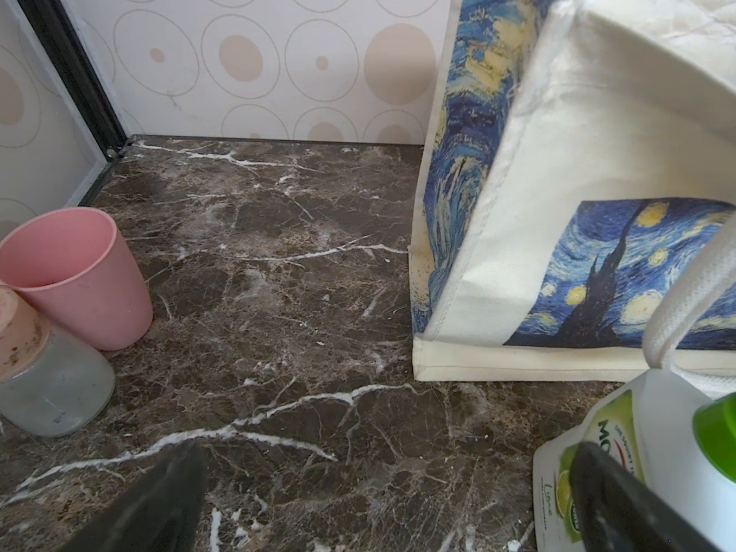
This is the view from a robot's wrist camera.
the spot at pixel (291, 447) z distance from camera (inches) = 12
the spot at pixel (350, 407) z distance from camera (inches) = 13
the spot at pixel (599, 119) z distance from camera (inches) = 5
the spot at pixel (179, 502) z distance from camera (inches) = 3
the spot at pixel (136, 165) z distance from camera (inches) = 20
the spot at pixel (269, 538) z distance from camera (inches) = 11
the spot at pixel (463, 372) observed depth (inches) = 13
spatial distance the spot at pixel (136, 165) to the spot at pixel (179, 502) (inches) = 21
